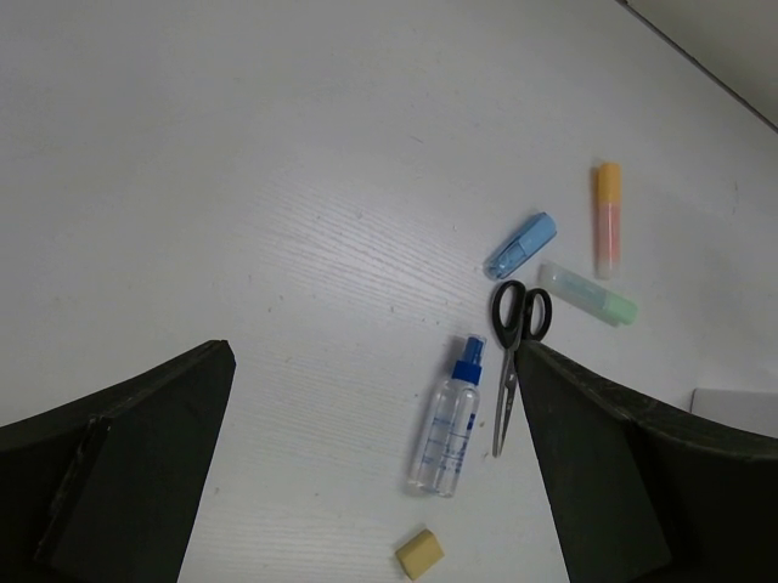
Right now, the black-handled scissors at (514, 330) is 11.8 inches from the gripper tips.
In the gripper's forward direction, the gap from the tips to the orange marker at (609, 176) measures 12.3 inches.
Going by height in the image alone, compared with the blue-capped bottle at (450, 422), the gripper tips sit higher.
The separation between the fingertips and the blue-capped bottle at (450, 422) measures 9.6 inches.
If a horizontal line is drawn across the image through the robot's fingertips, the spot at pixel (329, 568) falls below it.
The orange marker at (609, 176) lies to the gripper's right.
